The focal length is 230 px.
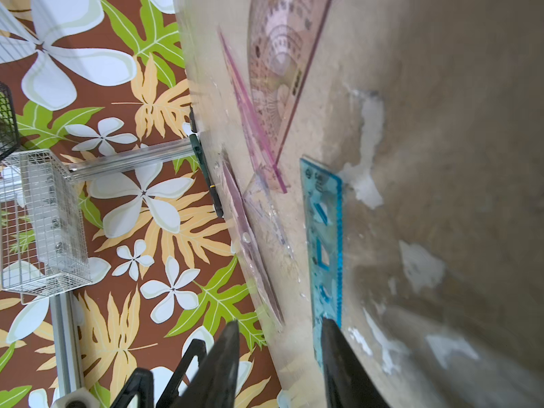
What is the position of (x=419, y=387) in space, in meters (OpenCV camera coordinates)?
(0.052, 0.060, 0.079)

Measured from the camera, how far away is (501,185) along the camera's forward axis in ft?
0.135

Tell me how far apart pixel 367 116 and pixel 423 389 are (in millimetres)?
88

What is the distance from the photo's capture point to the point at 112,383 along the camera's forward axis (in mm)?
521

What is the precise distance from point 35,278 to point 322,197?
2.483 feet

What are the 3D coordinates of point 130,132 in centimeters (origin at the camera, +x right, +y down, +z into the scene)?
(-37.5, -17.6, 61.4)

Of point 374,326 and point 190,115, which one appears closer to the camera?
point 374,326

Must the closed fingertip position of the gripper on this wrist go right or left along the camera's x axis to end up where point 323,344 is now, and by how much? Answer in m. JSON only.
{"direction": "right", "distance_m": 0.018}

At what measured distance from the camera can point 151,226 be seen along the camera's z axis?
64.9 centimetres

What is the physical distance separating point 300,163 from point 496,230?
0.078 meters

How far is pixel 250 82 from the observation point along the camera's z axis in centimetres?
14.4

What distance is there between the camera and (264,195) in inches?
7.32

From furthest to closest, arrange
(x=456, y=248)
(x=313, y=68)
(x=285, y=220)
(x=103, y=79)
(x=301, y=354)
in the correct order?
(x=103, y=79) → (x=301, y=354) → (x=285, y=220) → (x=313, y=68) → (x=456, y=248)

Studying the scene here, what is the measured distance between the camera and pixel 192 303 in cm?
60.5

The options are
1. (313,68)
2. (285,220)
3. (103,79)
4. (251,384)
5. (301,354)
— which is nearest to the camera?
(313,68)

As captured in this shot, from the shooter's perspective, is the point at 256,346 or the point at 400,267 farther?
the point at 256,346

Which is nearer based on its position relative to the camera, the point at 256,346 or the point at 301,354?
the point at 301,354

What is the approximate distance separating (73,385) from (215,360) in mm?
642

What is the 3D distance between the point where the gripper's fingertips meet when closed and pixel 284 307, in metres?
0.161

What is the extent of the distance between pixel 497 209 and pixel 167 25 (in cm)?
54.6

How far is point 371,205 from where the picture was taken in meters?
0.075

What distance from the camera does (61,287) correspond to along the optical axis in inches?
19.65

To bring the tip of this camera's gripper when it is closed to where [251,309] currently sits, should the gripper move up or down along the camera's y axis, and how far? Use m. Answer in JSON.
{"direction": "down", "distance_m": 0.217}

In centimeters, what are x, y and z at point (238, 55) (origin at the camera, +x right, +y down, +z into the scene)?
(-2.2, -9.1, 15.0)

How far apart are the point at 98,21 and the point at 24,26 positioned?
0.097 m

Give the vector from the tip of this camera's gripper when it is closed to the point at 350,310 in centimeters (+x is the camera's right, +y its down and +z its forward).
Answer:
(3.5, -0.2, 1.5)

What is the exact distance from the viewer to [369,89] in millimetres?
62
